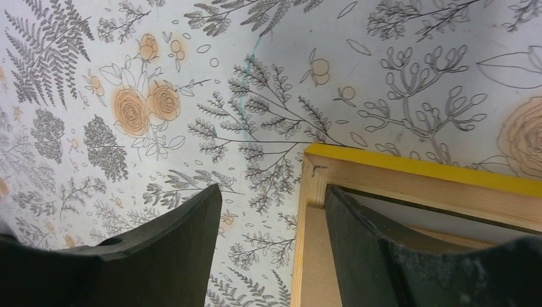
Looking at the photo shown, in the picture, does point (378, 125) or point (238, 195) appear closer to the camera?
point (378, 125)

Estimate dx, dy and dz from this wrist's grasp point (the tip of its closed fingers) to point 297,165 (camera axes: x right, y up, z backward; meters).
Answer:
(0.016, 0.013, -0.023)

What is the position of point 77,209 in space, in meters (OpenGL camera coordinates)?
(-0.224, -0.060, -0.312)

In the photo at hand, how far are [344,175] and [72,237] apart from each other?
36.0cm

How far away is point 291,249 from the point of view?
7.72 inches

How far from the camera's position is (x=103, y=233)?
0.30 meters

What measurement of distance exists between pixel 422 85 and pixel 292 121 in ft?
0.23

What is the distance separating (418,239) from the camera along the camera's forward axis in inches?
2.93

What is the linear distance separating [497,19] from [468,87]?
0.03 m

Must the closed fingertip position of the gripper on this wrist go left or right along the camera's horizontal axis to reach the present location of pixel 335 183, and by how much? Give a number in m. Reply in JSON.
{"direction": "right", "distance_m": 0.034}

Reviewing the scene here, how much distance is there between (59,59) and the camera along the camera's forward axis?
0.791 ft

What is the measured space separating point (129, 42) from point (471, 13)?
208mm

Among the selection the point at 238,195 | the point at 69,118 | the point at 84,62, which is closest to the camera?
the point at 238,195

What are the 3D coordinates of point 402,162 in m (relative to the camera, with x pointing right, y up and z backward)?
(0.065, -0.003, -0.140)

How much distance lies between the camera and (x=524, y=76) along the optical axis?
0.373 ft

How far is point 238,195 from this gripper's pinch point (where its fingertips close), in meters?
0.06

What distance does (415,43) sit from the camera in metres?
0.13

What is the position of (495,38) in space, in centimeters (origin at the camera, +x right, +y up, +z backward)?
(9.2, 4.9, -11.4)

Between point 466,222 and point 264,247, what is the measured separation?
0.13 metres

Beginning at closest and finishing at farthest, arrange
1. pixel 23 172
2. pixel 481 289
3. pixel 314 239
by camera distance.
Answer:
pixel 481 289
pixel 314 239
pixel 23 172

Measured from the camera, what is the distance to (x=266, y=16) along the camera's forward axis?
15.1cm

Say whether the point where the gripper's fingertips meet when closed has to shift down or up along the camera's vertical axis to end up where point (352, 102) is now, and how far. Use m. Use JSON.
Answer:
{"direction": "up", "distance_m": 0.047}

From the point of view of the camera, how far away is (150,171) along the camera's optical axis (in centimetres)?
23.6

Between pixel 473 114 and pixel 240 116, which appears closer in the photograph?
pixel 473 114

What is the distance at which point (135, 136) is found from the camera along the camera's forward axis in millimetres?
230

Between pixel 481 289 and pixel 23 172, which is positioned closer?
pixel 481 289

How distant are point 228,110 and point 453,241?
145mm
